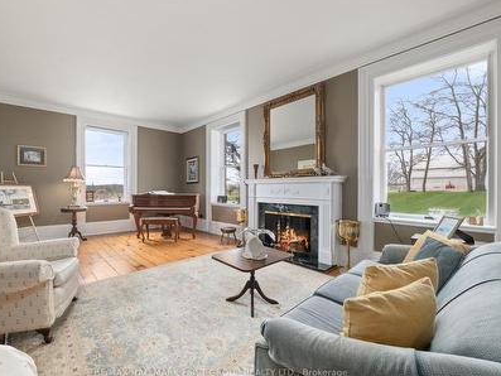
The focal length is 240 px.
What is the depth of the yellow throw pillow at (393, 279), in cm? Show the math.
Opposite edges: (361, 279), (438, 273)
Real size ≈ 35.9 cm
Size in the image = √((438 - 361)² + (279 - 273)²) = 77 px
Distance from the camera = focal length · real size / size in the image = 240 · 35.9 / 77 = 111.9 cm
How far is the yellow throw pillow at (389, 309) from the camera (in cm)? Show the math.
Opposite edges: (343, 312), (436, 312)
Real size ≈ 31.7 cm
Size in the image = 436 - 343 = 93 px
Distance from the camera = focal length · real size / size in the image = 240 · 31.7 / 93 = 81.8 cm
